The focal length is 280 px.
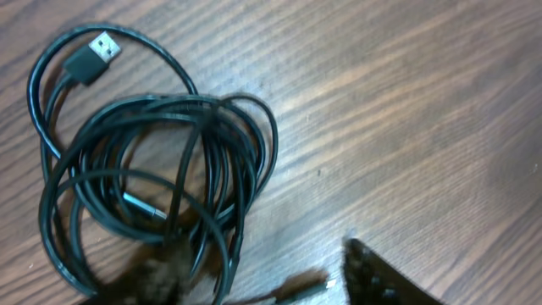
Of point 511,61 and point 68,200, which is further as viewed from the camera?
point 511,61

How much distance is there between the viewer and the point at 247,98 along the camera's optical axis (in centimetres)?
17.8

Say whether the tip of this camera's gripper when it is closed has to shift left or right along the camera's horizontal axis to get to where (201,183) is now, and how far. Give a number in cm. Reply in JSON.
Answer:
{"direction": "left", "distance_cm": 4.4}

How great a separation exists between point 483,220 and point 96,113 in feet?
0.927

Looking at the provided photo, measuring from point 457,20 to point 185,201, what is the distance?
236mm

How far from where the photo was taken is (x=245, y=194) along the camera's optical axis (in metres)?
0.173

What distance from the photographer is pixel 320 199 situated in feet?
0.615

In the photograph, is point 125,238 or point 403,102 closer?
point 125,238

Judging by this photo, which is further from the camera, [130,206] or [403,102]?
[403,102]

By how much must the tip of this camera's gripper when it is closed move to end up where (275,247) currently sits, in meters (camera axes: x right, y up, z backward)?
(0.004, -0.029, -0.087)

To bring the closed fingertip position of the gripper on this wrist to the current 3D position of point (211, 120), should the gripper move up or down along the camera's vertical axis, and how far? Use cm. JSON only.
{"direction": "up", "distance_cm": 5.3}

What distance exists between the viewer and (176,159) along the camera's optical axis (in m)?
0.172

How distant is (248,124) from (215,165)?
3.3 cm

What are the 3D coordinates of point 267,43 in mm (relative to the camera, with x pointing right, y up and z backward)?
(-3, 72, -181)

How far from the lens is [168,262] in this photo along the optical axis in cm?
7.3

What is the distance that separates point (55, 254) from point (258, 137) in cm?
13.5

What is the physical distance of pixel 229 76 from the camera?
17.7 centimetres

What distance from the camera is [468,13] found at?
0.207m

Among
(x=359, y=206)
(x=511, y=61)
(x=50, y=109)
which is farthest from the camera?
(x=511, y=61)

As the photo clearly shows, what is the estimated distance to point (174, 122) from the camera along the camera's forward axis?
0.562 ft

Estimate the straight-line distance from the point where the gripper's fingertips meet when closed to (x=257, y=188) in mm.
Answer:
85

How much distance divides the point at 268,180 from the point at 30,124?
143mm

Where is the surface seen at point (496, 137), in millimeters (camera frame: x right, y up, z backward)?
(175, 12, -212)

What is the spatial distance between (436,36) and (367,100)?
2.93 inches

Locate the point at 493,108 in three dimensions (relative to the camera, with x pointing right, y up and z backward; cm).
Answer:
(17.2, 3.4, -21.1)

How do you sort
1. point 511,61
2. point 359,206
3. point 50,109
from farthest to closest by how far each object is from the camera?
point 511,61 > point 359,206 > point 50,109

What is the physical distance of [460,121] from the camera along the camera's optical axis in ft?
0.677
